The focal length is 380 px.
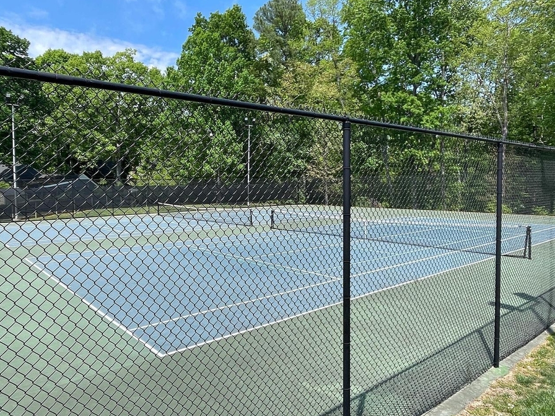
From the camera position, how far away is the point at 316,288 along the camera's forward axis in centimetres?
730

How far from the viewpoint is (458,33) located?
987 inches

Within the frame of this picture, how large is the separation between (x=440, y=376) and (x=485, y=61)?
24.7 meters

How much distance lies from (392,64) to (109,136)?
83.1 feet

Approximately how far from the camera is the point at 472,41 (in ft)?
83.9

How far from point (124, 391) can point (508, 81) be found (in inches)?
1081

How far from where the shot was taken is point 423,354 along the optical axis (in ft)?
14.0

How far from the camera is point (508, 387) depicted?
337 centimetres

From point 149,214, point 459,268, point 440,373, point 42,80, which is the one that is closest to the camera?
point 42,80

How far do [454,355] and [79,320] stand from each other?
4.74 meters

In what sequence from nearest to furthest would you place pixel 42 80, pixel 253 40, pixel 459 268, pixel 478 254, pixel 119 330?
pixel 42 80 → pixel 119 330 → pixel 459 268 → pixel 478 254 → pixel 253 40

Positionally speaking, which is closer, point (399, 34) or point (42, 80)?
point (42, 80)

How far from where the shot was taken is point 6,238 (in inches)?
579

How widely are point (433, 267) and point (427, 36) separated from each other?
20602 millimetres

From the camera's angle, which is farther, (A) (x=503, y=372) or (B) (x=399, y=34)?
(B) (x=399, y=34)

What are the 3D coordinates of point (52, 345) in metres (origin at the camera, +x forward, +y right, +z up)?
(4.83, -2.81, -1.71)

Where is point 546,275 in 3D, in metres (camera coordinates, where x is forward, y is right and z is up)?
(7.38, 5.25, -1.32)

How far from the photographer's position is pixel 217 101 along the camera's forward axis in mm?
1874

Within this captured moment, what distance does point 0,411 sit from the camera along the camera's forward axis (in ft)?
10.7

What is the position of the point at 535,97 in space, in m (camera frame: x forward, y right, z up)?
(22.98, 15.83, 6.79)

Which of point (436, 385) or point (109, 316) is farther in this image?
point (109, 316)

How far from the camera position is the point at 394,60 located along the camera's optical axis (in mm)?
23862

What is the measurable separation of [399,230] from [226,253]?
7.05 meters
